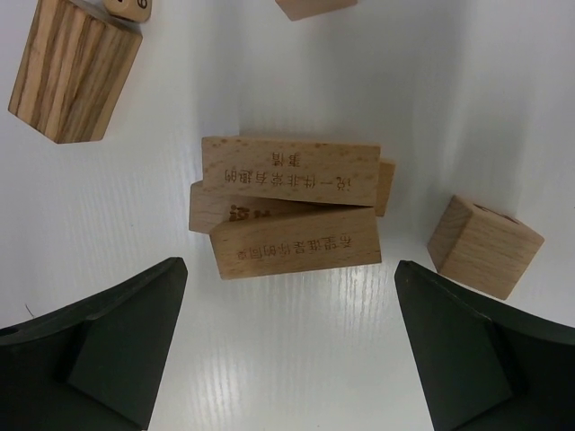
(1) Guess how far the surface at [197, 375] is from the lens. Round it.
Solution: 0.22 m.
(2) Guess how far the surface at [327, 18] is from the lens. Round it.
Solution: 0.15 m.
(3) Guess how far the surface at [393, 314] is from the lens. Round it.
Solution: 0.18 m.
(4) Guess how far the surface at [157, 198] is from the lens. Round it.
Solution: 0.19 m.
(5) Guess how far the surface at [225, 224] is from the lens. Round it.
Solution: 0.16 m.
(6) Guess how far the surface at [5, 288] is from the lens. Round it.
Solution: 0.23 m.
